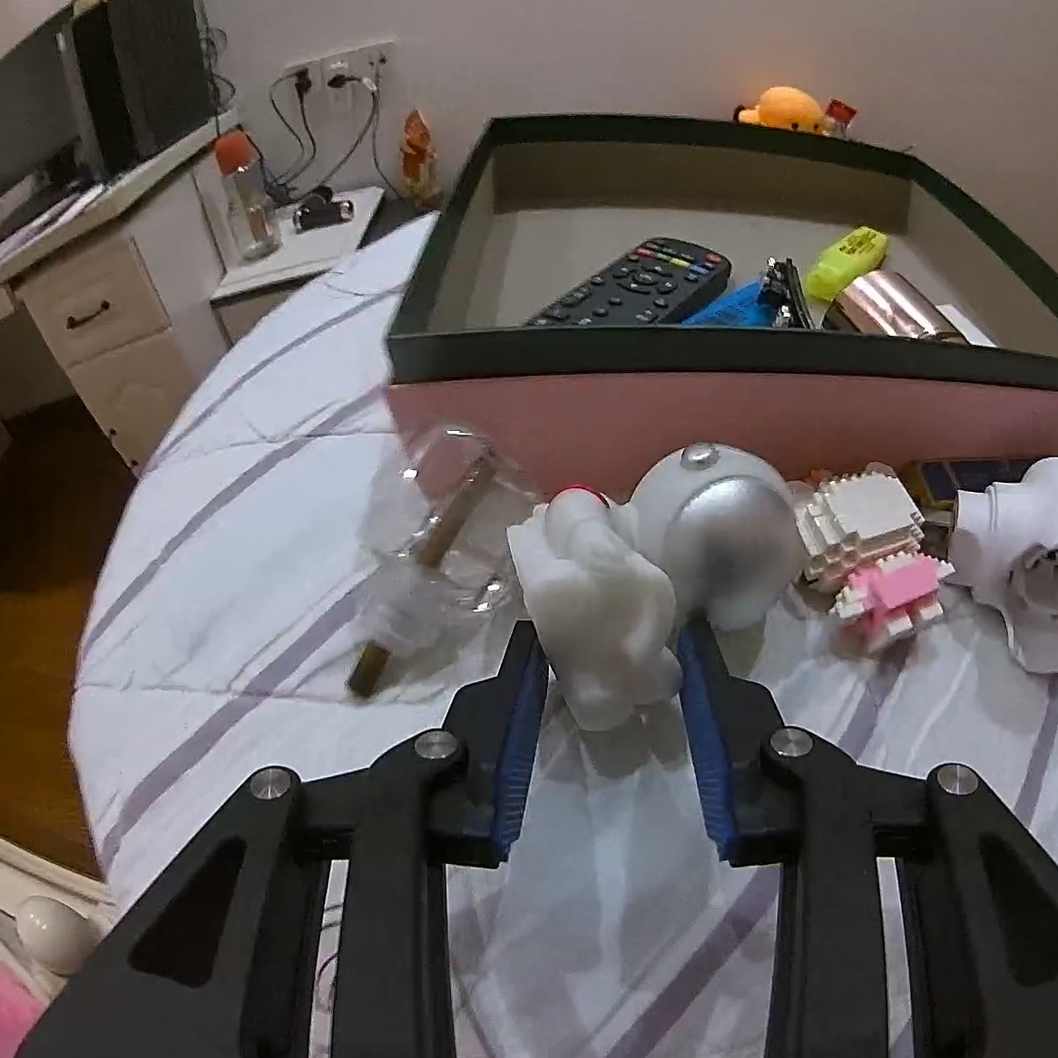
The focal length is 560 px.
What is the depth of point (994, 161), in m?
1.154
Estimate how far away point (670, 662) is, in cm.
11.0
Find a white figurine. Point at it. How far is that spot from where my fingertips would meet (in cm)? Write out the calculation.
Where the fingertips would meet: pixel (604, 639), depth ≈ 13.1 cm
White figurine: pixel (602, 607), depth ≈ 10.2 cm
Forward = object depth - fingertip depth = 10.2 - 13.1 = -2.9 cm
Right of the fingertips ≈ 0.0 cm
Down from the fingertips ≈ -1.4 cm
Straight-line distance = sqrt(forward^2 + right^2 + down^2) = sqrt((-2.9)^2 + 0.0^2 + (-1.4)^2) = 3.2 cm
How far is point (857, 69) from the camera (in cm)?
96.2
